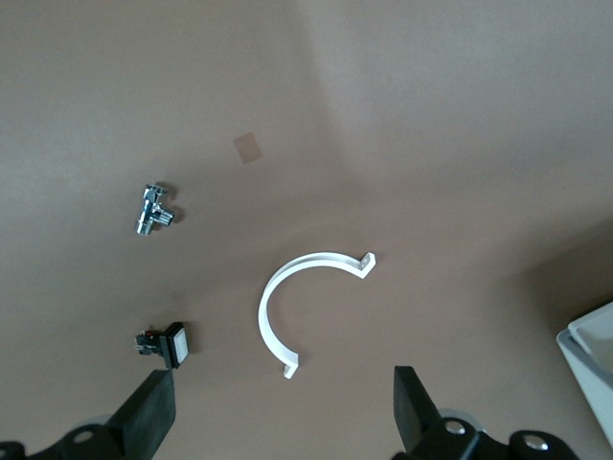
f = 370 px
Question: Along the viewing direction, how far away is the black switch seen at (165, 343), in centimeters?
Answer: ~45.8 centimeters

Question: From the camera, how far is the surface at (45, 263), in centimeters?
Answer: ~45.7 centimeters

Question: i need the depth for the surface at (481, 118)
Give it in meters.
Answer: ~0.406 meters

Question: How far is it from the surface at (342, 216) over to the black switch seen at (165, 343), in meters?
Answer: ~0.269 meters

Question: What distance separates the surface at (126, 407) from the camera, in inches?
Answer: ~4.7 inches

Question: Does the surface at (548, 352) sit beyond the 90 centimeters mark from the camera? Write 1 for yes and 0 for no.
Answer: 0

